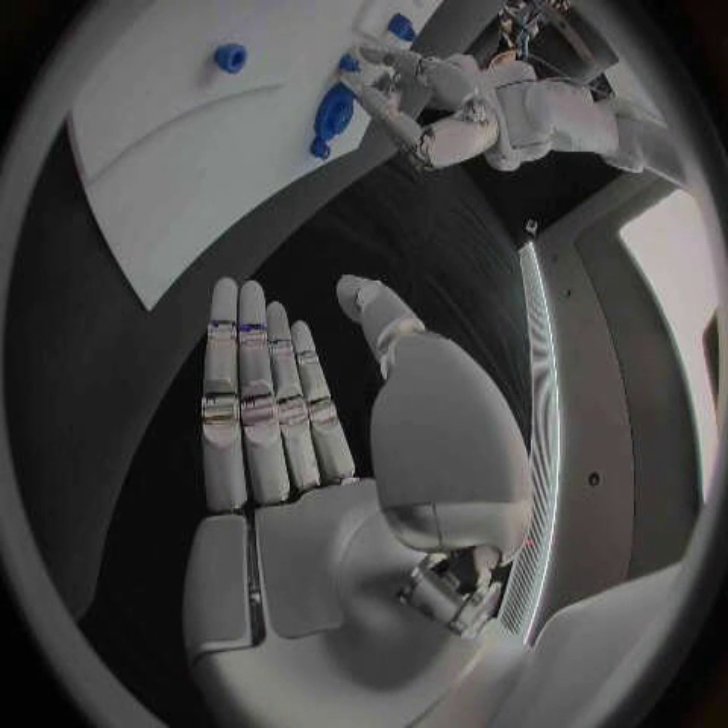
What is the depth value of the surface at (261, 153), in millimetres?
143 millimetres.
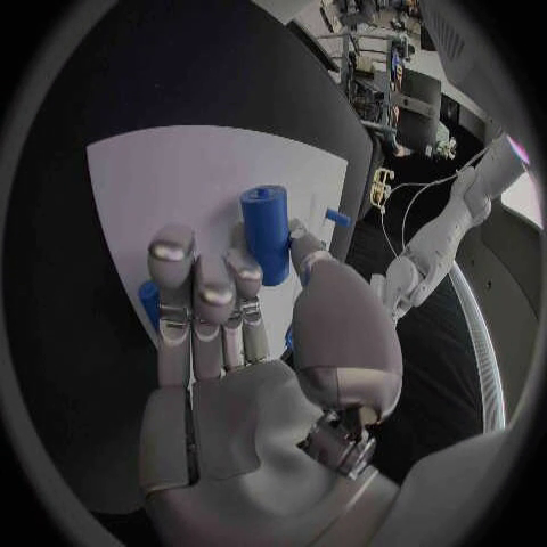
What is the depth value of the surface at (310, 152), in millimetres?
163 millimetres.
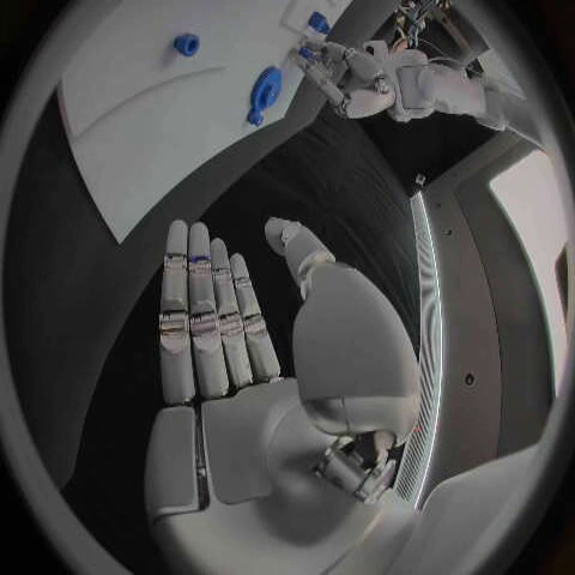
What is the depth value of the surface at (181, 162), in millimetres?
151 millimetres.
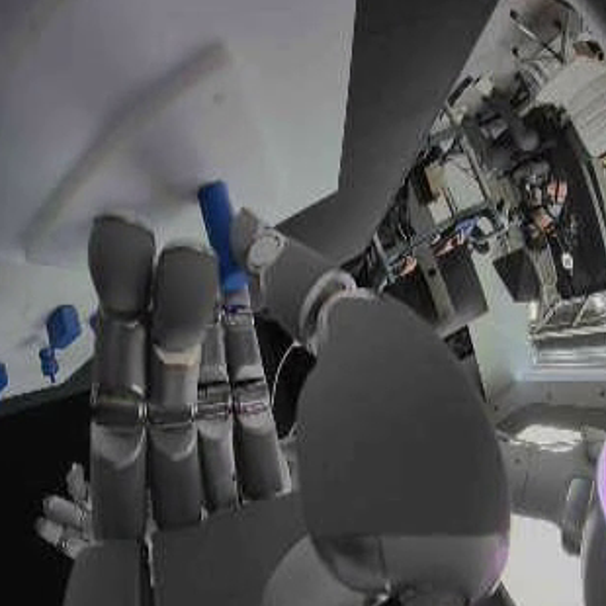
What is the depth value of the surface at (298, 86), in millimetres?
108 millimetres.
